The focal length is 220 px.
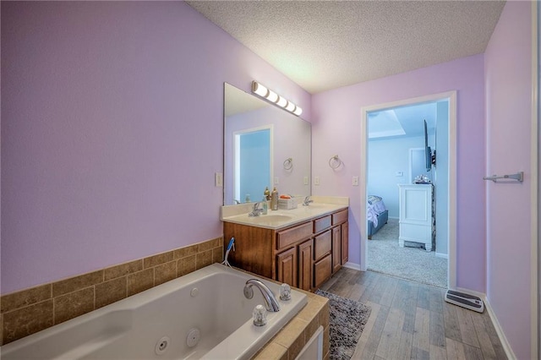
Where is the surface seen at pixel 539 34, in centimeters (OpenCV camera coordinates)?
(125, -68, 102)

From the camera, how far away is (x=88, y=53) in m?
1.09

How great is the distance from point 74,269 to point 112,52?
1116 mm

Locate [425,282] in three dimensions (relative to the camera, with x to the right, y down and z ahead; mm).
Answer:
(1672, 1107, 2373)

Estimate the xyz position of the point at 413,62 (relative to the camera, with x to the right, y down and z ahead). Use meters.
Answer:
(1.49, -1.21, 2.28)

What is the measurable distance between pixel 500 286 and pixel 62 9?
3100 millimetres

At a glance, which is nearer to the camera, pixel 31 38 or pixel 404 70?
pixel 31 38

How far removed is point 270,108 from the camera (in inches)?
94.4

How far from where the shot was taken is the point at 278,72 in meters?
2.47

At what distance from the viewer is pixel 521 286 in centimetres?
123

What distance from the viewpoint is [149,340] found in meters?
1.16

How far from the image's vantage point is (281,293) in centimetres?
119

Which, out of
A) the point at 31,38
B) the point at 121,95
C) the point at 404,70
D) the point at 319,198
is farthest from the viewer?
the point at 319,198

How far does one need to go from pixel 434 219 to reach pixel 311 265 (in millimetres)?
2735

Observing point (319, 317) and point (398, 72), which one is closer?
point (319, 317)

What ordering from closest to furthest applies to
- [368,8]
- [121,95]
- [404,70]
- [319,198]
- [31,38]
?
[31,38]
[121,95]
[368,8]
[404,70]
[319,198]

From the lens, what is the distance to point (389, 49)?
2.05 m

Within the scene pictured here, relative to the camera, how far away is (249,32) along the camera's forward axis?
6.01 feet

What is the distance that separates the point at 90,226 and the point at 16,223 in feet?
0.81

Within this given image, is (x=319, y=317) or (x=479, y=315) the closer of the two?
(x=319, y=317)

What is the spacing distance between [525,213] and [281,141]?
1974mm

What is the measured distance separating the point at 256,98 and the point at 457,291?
2.73 metres

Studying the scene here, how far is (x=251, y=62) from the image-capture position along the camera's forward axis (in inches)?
82.5
